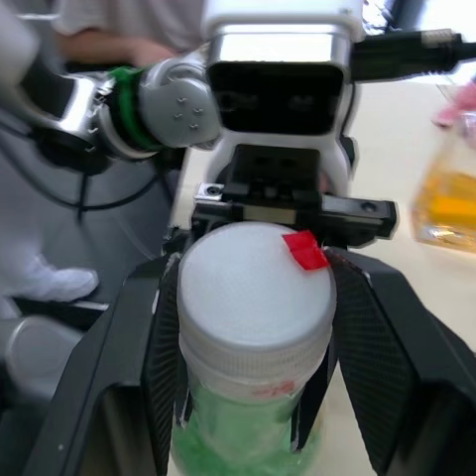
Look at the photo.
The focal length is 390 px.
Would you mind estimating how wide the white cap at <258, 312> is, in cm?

roughly 3.4 centimetres

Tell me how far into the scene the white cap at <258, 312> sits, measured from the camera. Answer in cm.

It's about 8.5 centimetres away.

